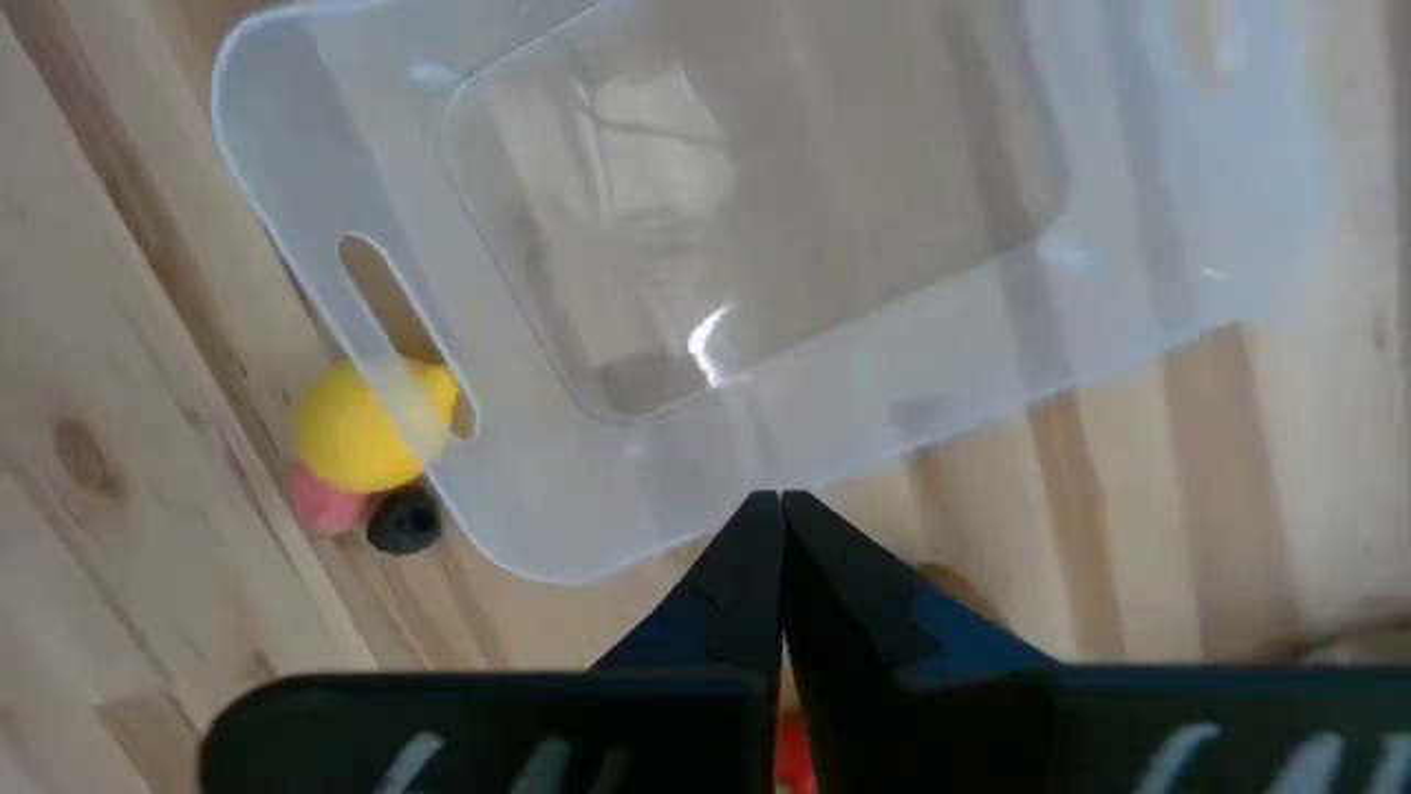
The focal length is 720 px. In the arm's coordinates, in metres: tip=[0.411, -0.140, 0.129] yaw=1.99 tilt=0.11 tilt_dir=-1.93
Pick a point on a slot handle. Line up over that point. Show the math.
Slot handle: at (389, 298)
Going straight down, the gripper lands at: (784, 342)
Error right in the image ≈ -0.134 m
Error up in the image ≈ 0.014 m
Image right, in the arm's axes = (cos(yaw), sin(yaw)) = (cos(1.99), sin(1.99)) = (-0.407, 0.913)
Image up, in the arm's axes = (-sin(yaw), cos(yaw)) = (-0.913, -0.407)
Move = error right × image right + error up × image up = -0.134 × (-0.407, 0.913) + 0.014 × (-0.913, -0.407) = (0.042, -0.128) m
Target = tip + move = (0.411, -0.140) + (0.042, -0.128) = (0.453, -0.268) m
Length of the move = √(0.042² + (-0.128)²) = 0.135 m
Lined up before the move (within 0.02 m)? 0.135 ≥ 0.02, so no
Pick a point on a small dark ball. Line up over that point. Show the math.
Small dark ball: at (404, 523)
Going straight down, the gripper lands at: (784, 342)
Error right in the image ≈ -0.130 m
Error up in the image ≈ -0.063 m
Image right, in the arm's axes = (cos(yaw), sin(yaw)) = (cos(1.99), sin(1.99)) = (-0.407, 0.913)
Image up, in the arm's axes = (-sin(yaw), cos(yaw)) = (-0.913, -0.407)
Move = error right × image right + error up × image up = -0.130 × (-0.407, 0.913) + (-0.063) × (-0.913, -0.407) = (0.110, -0.093) m
Target = tip + move = (0.411, -0.140) + (0.110, -0.093) = (0.521, -0.233) m
Length of the move = √(0.110² + (-0.093)²) = 0.144 m
Lined up before the move (within 0.02 m)? 0.144 ≥ 0.02, so no
